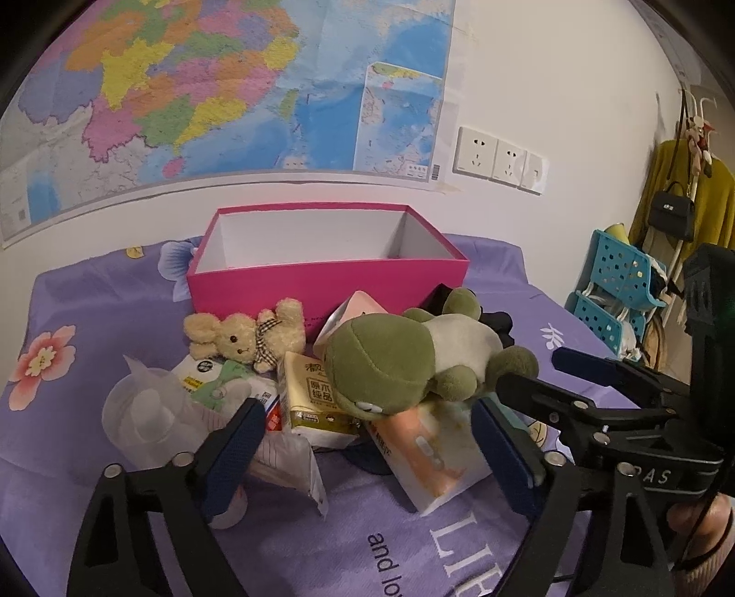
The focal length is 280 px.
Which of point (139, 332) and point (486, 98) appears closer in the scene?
point (139, 332)

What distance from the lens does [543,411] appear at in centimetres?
10.7

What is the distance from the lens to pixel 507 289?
47.8cm

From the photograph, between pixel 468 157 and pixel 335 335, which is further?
pixel 468 157

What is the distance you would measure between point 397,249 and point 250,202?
24.6 cm

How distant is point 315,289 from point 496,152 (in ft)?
1.426

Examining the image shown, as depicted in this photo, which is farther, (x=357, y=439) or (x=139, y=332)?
(x=139, y=332)

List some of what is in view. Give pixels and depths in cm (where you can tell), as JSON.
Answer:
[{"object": "purple bedsheet", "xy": [91, 303]}, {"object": "tissue pack", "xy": [432, 450], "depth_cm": 15.1}]

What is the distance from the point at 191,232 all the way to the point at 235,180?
107mm

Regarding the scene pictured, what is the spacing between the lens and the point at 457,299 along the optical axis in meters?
0.196

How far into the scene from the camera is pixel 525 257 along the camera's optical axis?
59.7cm

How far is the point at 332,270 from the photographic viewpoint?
0.247 m

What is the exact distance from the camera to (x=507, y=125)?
390mm

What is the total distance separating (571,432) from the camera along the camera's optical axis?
0.085 metres

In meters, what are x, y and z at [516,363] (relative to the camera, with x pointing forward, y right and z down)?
(0.140, 0.081, 0.022)

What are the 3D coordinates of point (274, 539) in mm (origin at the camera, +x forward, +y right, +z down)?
(135, -61, 139)

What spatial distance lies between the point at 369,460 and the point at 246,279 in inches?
7.03

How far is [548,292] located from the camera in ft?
2.325
